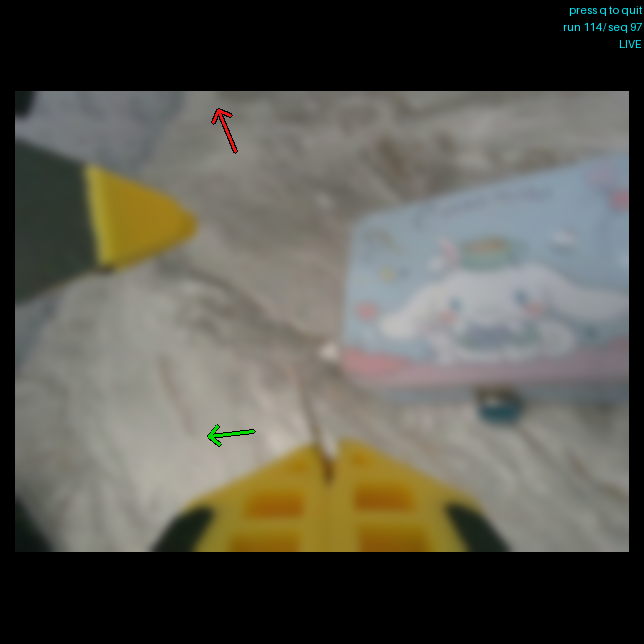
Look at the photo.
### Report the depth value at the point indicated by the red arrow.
It's about 614mm away.

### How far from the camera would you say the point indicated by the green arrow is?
Maybe 363mm.

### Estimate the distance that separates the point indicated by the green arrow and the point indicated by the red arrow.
Looks like 527mm.

